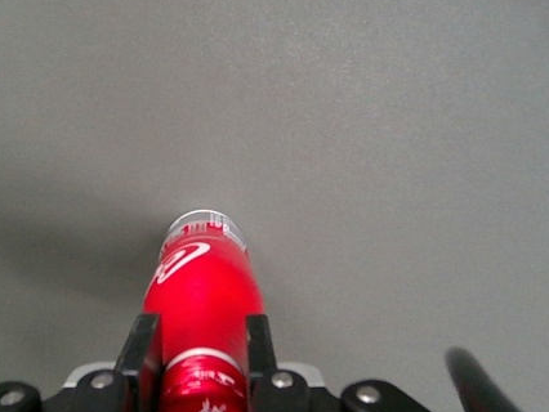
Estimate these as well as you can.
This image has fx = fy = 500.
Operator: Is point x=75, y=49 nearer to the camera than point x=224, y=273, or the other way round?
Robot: point x=224, y=273
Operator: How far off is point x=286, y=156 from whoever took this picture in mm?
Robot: 312mm
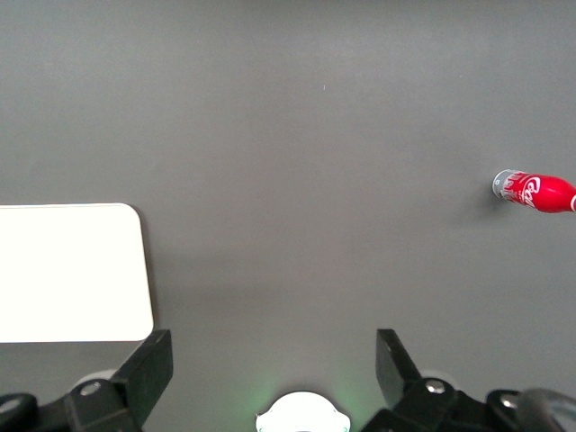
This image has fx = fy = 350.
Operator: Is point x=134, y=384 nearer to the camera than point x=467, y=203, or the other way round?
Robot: point x=134, y=384
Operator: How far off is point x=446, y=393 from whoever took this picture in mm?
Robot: 91mm
